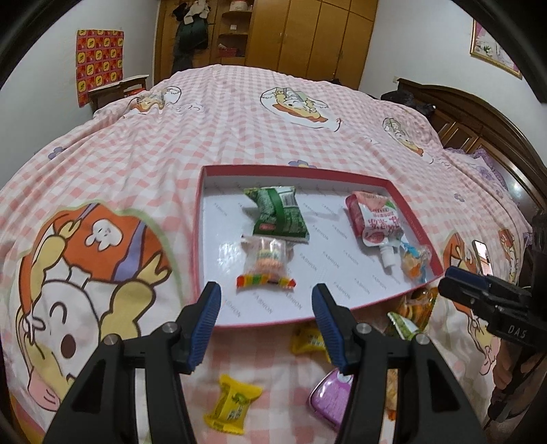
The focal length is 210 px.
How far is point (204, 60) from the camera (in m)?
2.255
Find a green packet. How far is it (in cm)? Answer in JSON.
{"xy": [279, 215], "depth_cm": 19.5}
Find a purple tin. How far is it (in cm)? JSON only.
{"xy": [330, 393], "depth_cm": 12.2}
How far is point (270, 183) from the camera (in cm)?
25.6
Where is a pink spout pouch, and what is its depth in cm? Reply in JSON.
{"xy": [374, 219], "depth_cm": 22.0}
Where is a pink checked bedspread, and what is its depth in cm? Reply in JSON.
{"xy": [239, 143], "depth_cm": 36.0}
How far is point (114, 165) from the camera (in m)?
0.258
